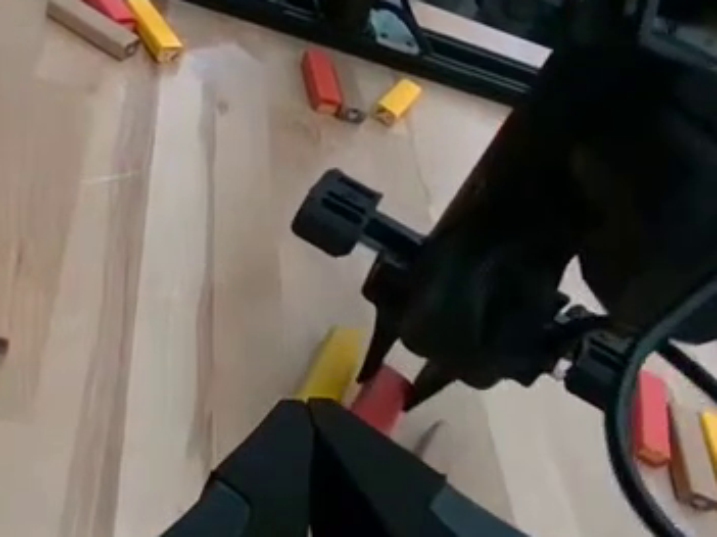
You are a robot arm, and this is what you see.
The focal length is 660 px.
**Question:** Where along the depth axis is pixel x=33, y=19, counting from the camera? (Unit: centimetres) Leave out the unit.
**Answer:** 49.7

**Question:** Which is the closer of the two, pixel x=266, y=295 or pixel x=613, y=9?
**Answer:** pixel x=613, y=9

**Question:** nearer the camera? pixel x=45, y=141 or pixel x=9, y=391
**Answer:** pixel x=9, y=391

